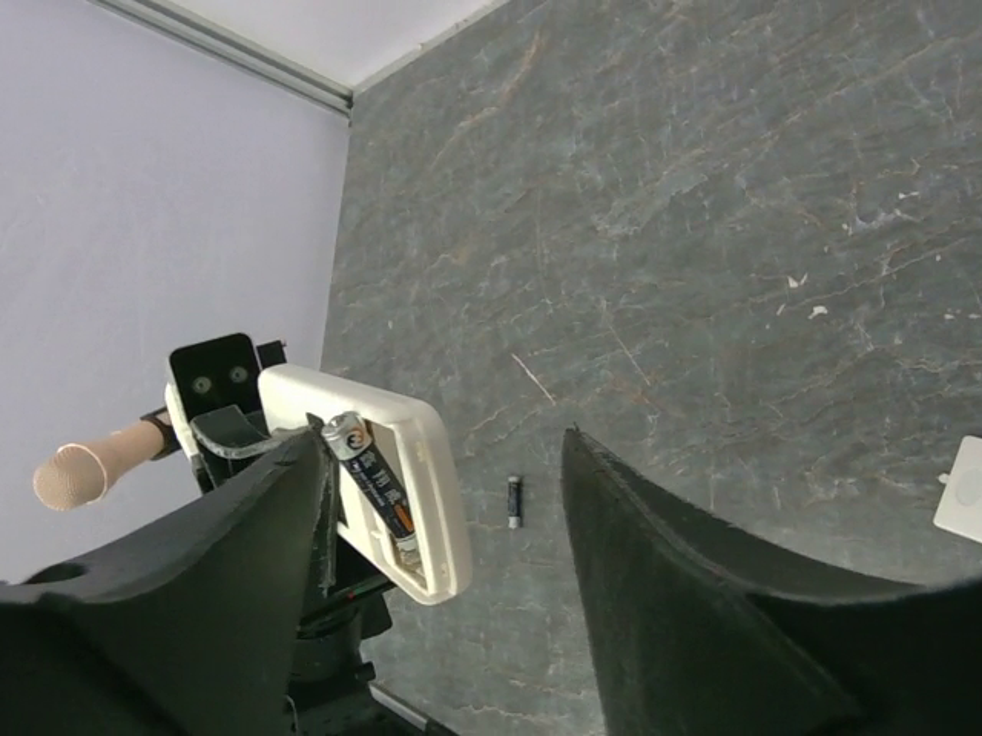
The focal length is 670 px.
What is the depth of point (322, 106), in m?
0.948
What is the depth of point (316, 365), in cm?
93.4
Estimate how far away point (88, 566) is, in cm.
7.7
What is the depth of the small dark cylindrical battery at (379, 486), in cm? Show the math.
True size ≈ 4.0 cm
Opposite edges: (337, 418), (416, 545)
Size in the image = √((416 − 337)² + (545 − 418)²) = 150 px
Depth = focal length × true size / size in the image = 670 × 4.0 / 150 = 17.9 cm
